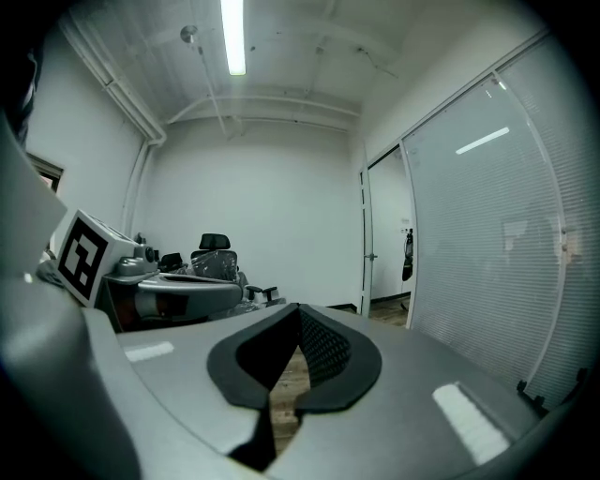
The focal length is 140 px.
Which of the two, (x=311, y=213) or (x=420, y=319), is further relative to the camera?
(x=311, y=213)

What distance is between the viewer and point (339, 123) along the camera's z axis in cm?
208.9

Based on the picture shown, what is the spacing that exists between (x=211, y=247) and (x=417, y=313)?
7.347 feet

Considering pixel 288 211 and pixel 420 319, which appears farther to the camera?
pixel 288 211

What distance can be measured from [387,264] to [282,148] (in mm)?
2365

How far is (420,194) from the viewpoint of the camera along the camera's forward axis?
1.108 m

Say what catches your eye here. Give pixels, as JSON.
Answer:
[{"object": "frosted wall", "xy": [498, 252]}]

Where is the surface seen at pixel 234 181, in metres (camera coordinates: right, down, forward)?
(-1.017, -0.860, 1.974)

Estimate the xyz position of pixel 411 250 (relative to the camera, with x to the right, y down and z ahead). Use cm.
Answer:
(114.4, 13.9, 125.6)

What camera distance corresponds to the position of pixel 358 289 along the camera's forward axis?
6.841 feet

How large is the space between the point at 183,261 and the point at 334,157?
3.033 metres

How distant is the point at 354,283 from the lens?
2.198 m

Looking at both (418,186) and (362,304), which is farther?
(362,304)

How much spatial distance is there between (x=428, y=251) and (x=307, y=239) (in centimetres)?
153.5

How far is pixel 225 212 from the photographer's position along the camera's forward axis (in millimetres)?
1929

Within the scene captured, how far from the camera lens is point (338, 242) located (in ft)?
7.293

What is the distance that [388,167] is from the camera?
59.86 inches

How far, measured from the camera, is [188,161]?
1827 mm
